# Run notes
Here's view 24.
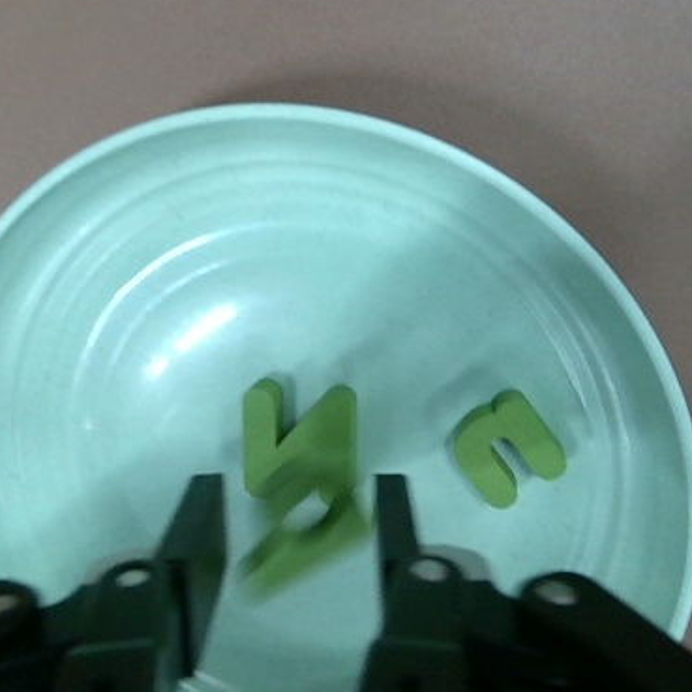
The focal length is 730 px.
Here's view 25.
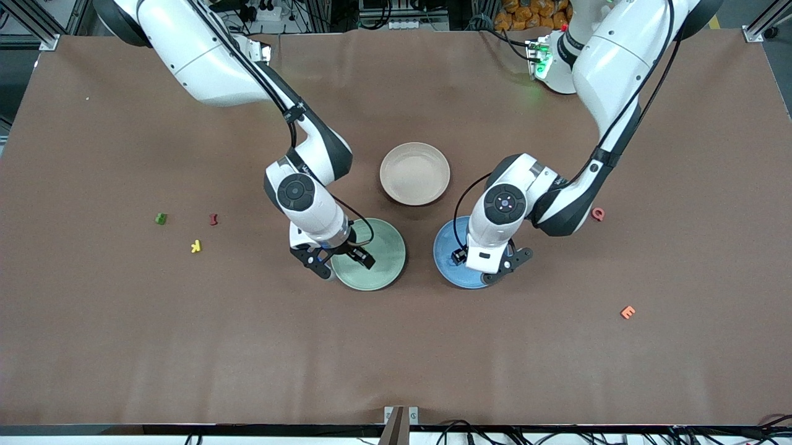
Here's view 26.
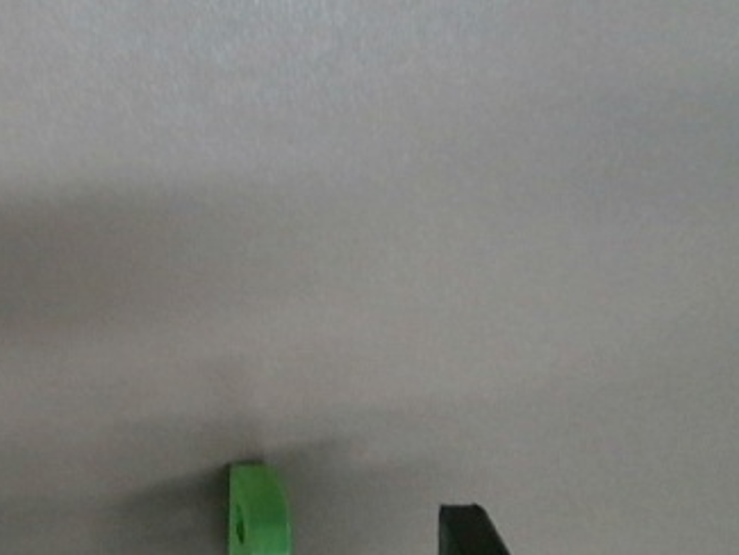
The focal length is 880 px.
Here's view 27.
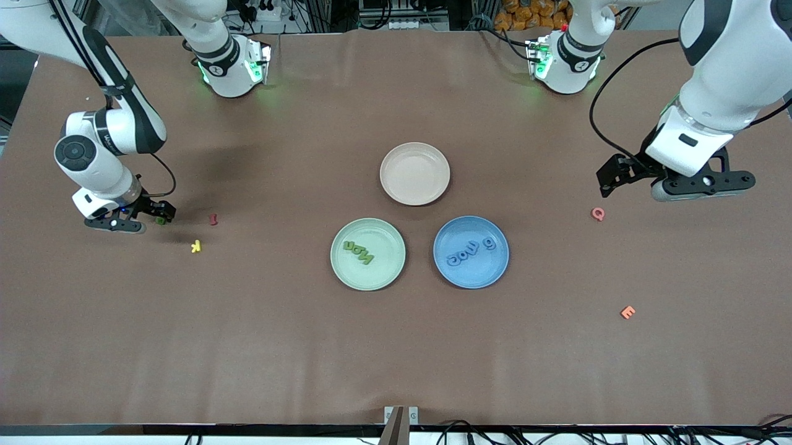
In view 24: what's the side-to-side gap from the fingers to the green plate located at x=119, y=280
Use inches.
Estimate: 2 inches to the left.
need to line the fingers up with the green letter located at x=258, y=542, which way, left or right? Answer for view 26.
Pretty sure it's right.
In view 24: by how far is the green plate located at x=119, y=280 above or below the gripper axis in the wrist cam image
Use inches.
Should be 2 inches up.
